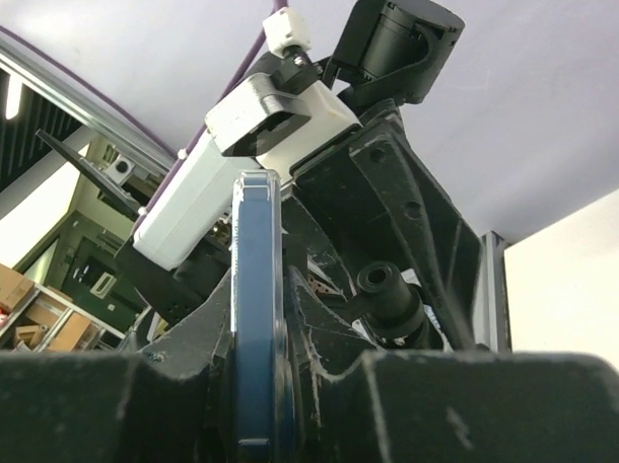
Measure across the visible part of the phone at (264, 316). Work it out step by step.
Actual size ≈ 1.1 cm
Opposite edges: (231, 318), (284, 316)
Size in pixels = √((284 - 231)² + (318 - 316)²) = 53 px
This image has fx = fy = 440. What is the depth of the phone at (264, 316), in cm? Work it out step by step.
Depth = focal length × actual size / size in pixels = 440 × 1.1 / 53 = 9.1 cm
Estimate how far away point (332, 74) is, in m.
0.28
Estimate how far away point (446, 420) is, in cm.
3.1
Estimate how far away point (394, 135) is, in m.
0.21
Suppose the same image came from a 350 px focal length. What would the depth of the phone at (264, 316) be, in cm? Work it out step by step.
Depth = focal length × actual size / size in pixels = 350 × 1.1 / 53 = 7.3 cm
